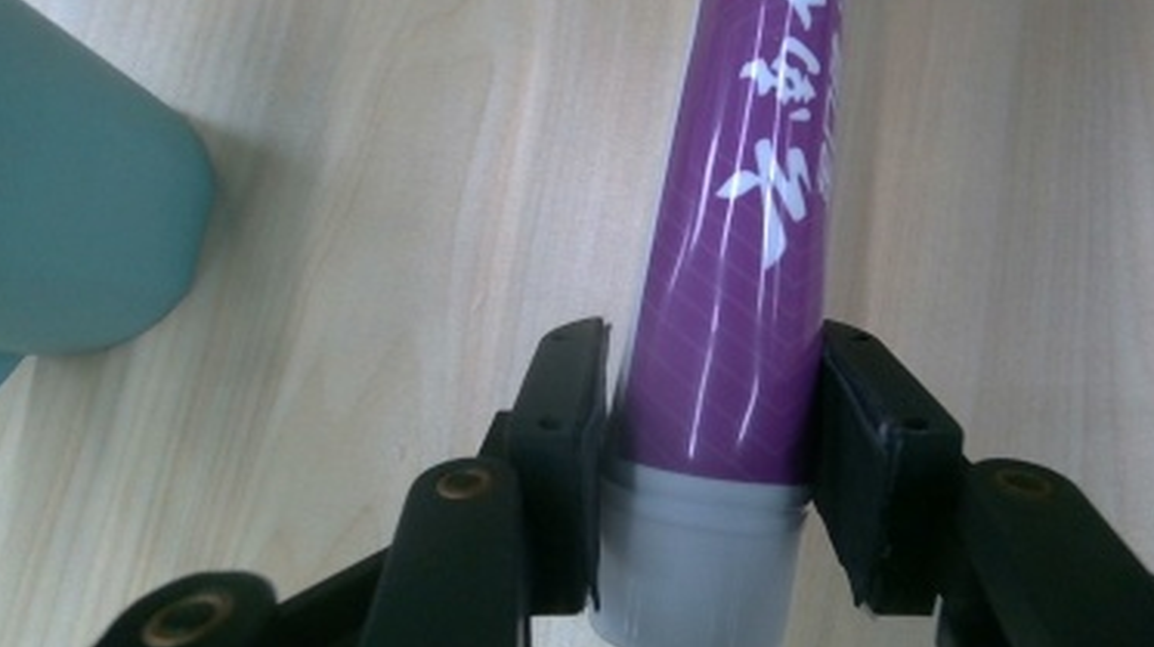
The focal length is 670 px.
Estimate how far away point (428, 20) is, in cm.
17.5
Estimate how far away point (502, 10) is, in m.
0.173
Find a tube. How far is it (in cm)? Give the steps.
Pixel: (706, 462)
Edge pixels: (642, 306), (821, 318)
Apparent size = √((821 - 642)² + (318 - 306)²) = 179 px
Actual size ≈ 2.4 cm
Depth = focal length · actual size / apparent size = 670 · 2.4 / 179 = 9.0 cm
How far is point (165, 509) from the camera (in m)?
0.165
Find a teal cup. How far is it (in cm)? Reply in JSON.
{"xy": [97, 174], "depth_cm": 14.1}
